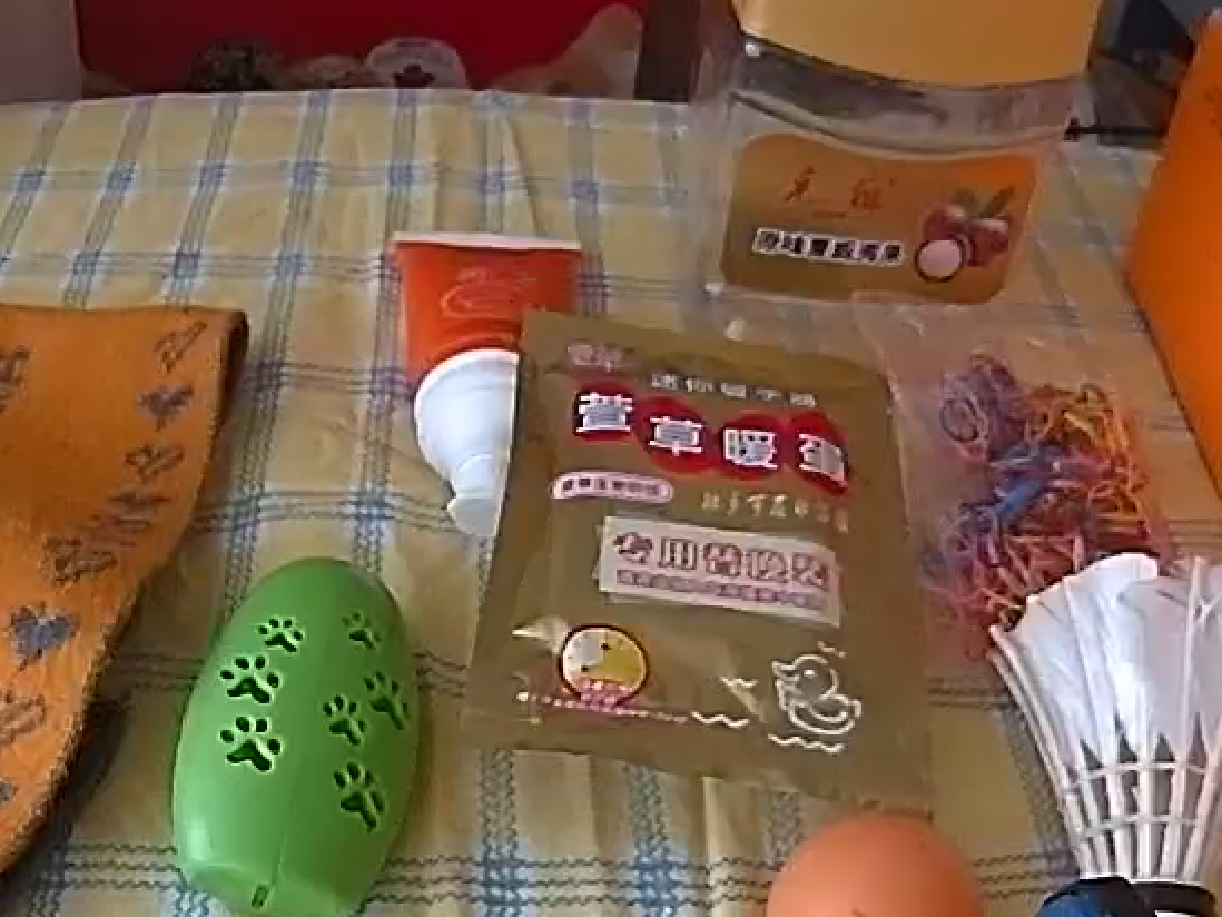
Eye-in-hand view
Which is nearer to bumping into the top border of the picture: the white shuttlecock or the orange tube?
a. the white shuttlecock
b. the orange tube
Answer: b
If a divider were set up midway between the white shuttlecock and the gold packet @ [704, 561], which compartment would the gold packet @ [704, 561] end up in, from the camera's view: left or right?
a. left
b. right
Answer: a
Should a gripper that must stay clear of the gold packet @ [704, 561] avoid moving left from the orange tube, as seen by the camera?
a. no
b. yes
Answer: a
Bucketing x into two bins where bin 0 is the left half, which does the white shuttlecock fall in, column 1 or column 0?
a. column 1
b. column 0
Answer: a
